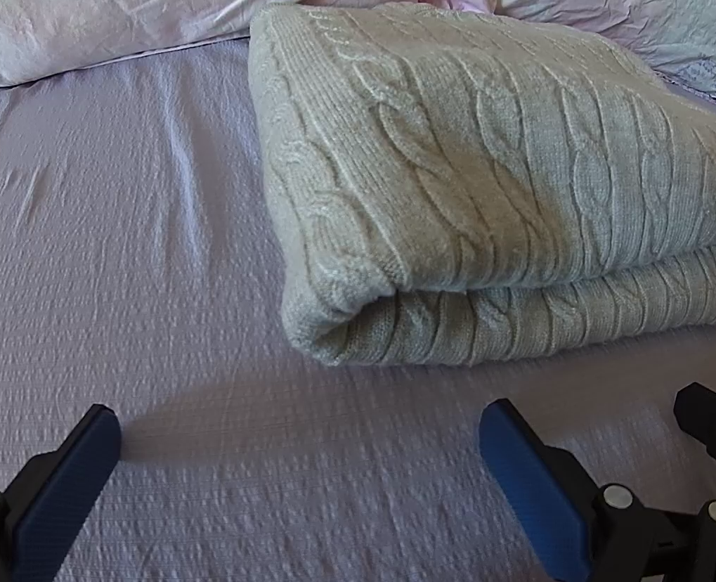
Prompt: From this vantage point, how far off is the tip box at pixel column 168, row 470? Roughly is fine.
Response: not in the image

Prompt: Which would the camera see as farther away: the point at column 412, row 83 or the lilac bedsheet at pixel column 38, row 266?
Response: the lilac bedsheet at pixel column 38, row 266

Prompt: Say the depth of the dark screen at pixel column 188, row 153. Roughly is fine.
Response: no dark screen in view

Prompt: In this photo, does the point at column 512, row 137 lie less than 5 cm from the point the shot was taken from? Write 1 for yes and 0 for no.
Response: 0

